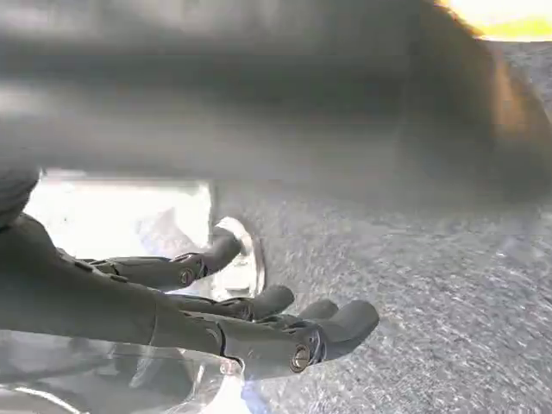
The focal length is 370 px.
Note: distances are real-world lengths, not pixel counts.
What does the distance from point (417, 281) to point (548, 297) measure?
0.672ft

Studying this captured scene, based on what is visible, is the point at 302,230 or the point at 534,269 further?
the point at 302,230

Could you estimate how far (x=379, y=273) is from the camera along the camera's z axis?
2.462ft

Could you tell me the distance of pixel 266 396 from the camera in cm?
109.4

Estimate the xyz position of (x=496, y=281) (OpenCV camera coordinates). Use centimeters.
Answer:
(33.9, 11.5, 57.0)

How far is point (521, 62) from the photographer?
0.524m

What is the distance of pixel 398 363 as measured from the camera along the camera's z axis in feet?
2.385

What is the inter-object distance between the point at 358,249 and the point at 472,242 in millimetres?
241

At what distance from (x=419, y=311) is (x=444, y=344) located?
6.7 cm

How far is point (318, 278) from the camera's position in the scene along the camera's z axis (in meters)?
0.892

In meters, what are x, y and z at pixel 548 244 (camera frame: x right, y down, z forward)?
(0.376, 0.052, 0.510)

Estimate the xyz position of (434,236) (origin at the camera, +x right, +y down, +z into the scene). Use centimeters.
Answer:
(27.6, 5.2, 65.0)

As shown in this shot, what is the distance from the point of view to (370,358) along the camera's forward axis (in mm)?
783

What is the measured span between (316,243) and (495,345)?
417 mm

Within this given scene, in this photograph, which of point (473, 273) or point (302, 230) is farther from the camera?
point (302, 230)

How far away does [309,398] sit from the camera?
3.120ft

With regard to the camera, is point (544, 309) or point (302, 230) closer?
point (544, 309)

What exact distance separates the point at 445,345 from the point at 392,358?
0.130 metres

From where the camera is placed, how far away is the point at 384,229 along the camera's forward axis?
0.733 m

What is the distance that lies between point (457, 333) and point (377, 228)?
0.763 feet

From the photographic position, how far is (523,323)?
1.775 ft
